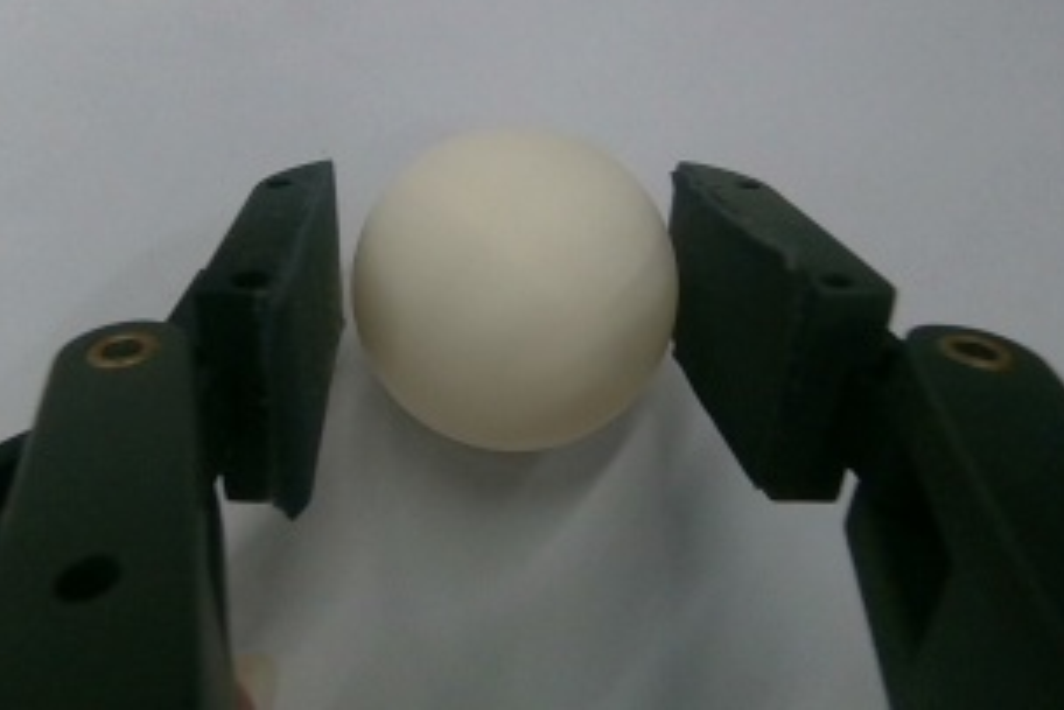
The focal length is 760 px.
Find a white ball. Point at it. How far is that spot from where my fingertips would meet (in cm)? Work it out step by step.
Where the fingertips would meet: at (487, 257), depth ≈ 10.8 cm
White ball: at (512, 271), depth ≈ 7.8 cm
Forward = object depth − fingertip depth = 7.8 − 10.8 = -3.0 cm
Right of the fingertips ≈ 0.1 cm
Down from the fingertips ≈ 0.3 cm
Straight-line distance = √(forward² + right² + down²) = √((-3.0)² + 0.1² + 0.3²) = 3.0 cm
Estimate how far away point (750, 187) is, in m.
0.092
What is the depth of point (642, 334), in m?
0.083
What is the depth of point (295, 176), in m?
0.095
